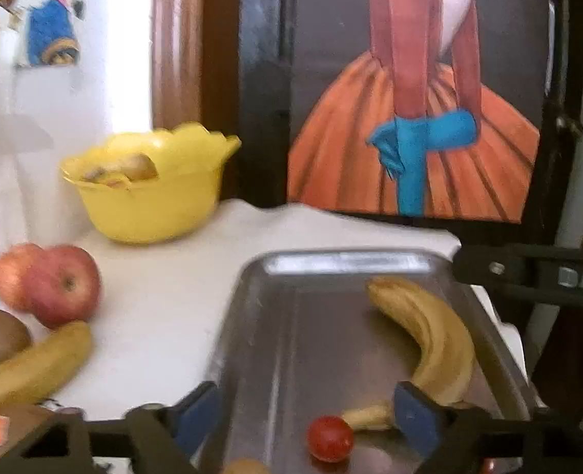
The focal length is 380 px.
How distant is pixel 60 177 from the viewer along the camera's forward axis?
1.397ft

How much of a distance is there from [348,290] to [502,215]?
72.0 centimetres

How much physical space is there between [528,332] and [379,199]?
68.8cm

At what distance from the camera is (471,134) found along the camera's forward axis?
0.781 m

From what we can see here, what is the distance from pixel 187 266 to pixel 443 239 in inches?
12.81

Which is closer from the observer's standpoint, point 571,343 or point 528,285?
point 528,285

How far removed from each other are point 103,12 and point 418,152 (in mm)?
672

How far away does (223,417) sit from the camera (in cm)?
20.2

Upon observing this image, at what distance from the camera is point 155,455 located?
68 mm

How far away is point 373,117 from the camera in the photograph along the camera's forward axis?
0.762m

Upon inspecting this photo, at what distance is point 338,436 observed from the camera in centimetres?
17.3

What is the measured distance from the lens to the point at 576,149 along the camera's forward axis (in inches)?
31.42

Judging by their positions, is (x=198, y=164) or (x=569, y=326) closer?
(x=198, y=164)

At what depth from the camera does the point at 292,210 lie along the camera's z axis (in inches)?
21.49

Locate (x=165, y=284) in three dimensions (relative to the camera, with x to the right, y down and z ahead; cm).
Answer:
(-12.3, 4.4, 35.5)

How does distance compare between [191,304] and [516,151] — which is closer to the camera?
[191,304]

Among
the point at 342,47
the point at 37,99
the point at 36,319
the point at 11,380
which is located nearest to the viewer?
the point at 11,380

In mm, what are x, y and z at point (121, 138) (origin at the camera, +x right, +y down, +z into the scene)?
(-249, -153, 509)

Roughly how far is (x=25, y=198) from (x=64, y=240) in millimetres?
92

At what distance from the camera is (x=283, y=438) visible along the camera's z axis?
0.193 metres

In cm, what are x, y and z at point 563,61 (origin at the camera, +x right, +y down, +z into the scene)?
(67.1, -48.3, 71.1)

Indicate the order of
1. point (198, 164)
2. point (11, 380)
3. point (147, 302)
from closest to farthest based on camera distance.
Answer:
point (11, 380)
point (147, 302)
point (198, 164)

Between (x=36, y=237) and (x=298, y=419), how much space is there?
0.375 metres
